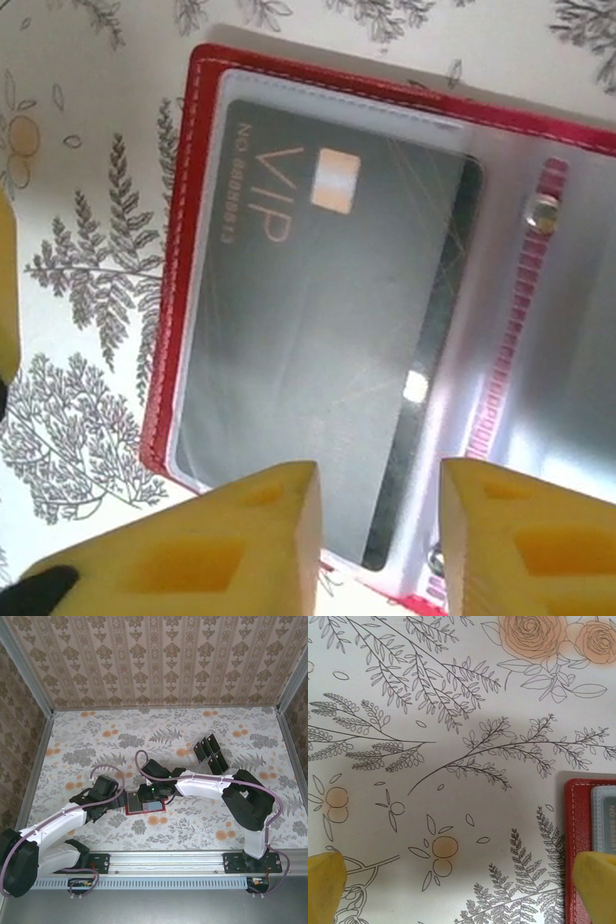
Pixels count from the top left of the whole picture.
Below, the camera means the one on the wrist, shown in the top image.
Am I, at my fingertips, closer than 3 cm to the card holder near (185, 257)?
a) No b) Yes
a)
